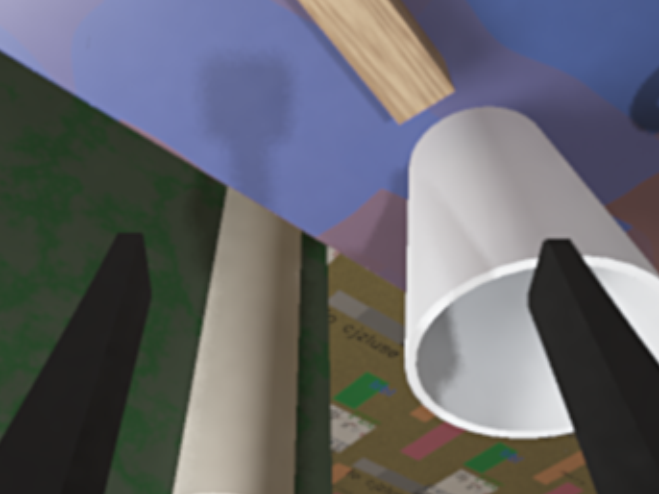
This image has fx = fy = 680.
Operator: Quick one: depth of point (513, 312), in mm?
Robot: 269 mm
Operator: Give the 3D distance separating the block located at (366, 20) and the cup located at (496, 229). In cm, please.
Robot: 8.0 cm
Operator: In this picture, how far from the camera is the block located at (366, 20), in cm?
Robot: 21.6 cm
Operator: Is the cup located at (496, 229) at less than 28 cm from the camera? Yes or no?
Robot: Yes
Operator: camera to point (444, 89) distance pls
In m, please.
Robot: 0.234 m
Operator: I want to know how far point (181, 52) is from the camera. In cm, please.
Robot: 24.9 cm
